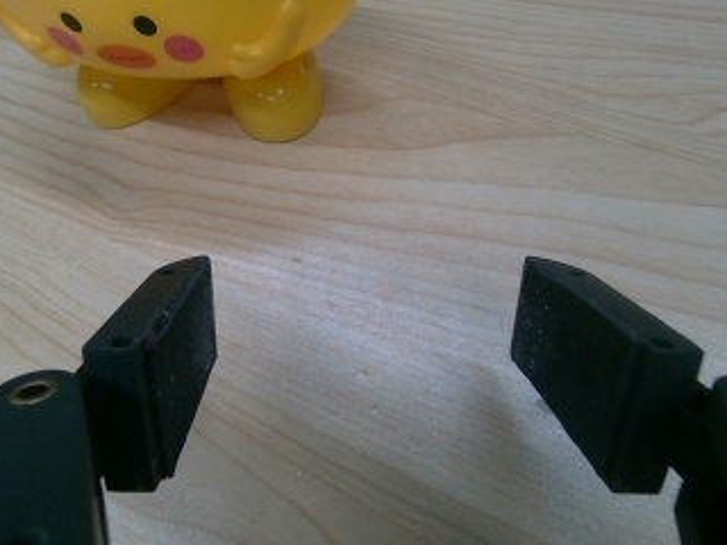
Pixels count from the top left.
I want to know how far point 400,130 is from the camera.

6.4in

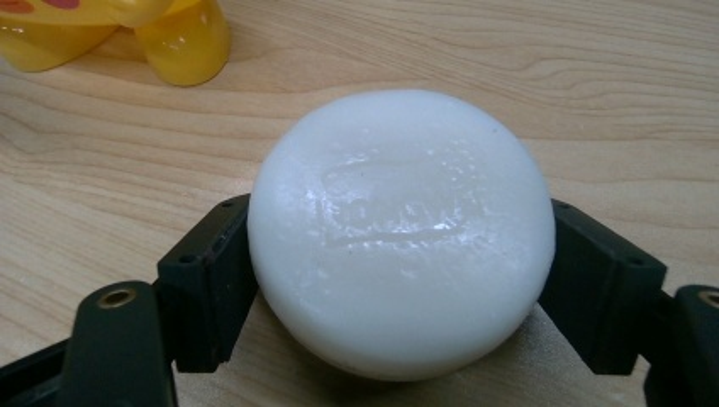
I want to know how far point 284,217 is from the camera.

2.7in

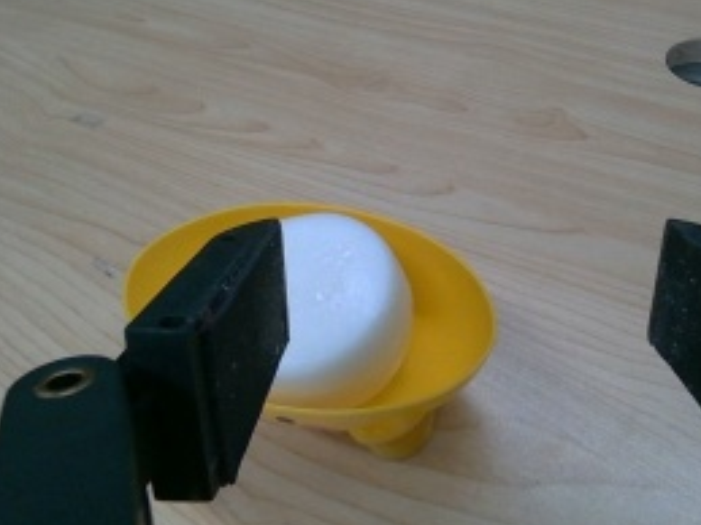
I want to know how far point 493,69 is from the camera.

13.3in

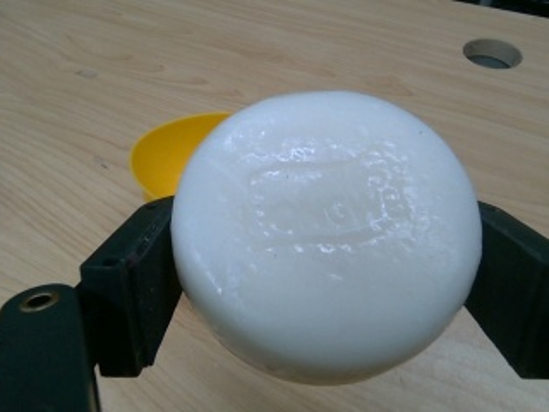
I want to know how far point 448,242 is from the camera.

2.8in

